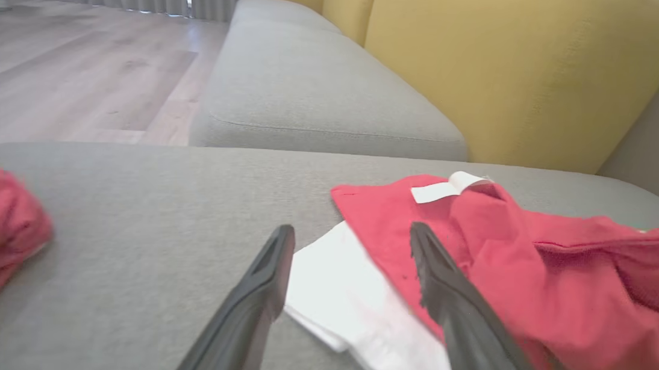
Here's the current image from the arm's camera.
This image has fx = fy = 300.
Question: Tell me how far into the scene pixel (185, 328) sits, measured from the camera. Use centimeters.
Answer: 16.3 centimeters or so.

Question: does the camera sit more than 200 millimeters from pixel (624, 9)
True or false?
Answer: true

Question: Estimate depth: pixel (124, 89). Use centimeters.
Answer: The depth is 138.1 centimeters.

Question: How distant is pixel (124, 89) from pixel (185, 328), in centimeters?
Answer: Best guess: 155.5 centimeters.

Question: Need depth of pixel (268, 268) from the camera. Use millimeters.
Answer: Around 83 millimeters.

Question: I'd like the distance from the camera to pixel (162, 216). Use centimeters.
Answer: The camera is 23.7 centimeters from pixel (162, 216).

